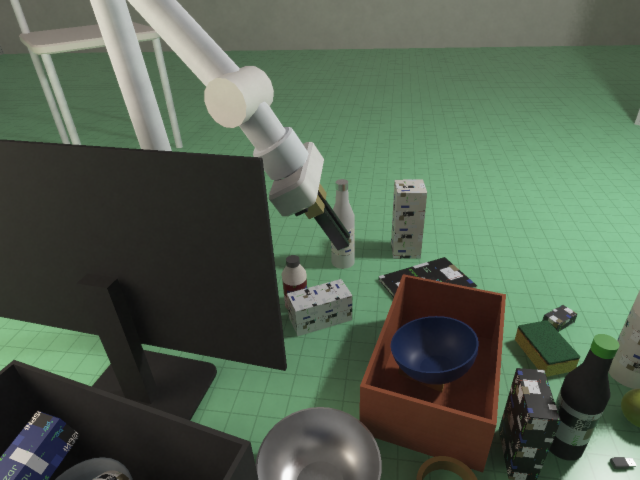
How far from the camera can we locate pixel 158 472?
64.7cm

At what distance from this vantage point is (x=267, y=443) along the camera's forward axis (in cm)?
68.9

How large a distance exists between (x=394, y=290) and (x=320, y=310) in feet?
0.684

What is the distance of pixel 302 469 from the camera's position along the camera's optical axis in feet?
2.319

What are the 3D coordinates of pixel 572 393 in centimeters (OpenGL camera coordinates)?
(36.3, -22.1, -64.5)

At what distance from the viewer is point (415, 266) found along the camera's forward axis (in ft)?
3.697

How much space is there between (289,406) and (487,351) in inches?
16.01

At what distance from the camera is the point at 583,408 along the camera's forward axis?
0.640 meters

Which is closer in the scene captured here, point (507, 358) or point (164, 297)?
point (164, 297)

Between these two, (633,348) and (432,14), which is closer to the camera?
(633,348)

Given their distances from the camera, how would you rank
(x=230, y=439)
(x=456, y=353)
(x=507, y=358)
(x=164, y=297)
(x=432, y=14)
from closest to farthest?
(x=230, y=439) < (x=164, y=297) < (x=456, y=353) < (x=507, y=358) < (x=432, y=14)

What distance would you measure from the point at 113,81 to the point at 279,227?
2.337 metres

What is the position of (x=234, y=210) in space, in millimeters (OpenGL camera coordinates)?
(-107, 37, -560)

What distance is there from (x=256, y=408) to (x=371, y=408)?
222mm

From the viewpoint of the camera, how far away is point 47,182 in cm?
61.9

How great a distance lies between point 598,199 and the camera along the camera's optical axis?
4.590 feet

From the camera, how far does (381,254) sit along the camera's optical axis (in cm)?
119.7
